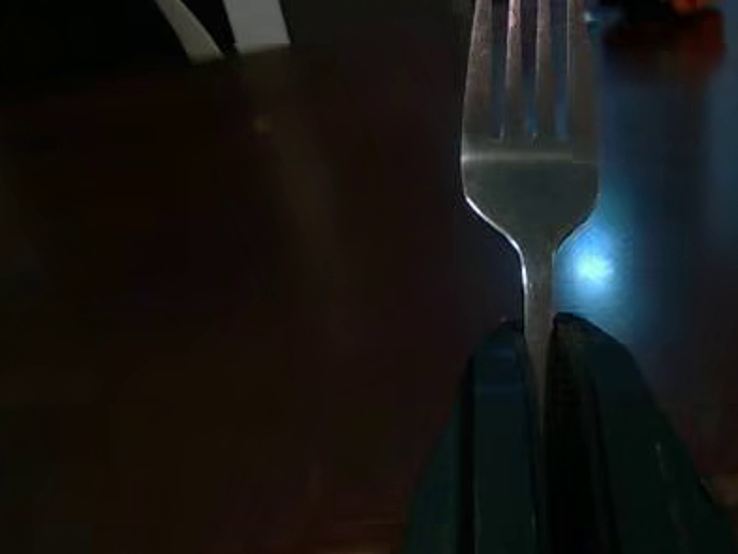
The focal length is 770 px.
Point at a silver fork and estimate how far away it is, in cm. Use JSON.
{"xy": [530, 183], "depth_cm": 12.4}
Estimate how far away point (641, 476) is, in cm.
7.5
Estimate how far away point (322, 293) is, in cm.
35.3
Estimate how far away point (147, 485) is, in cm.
26.0
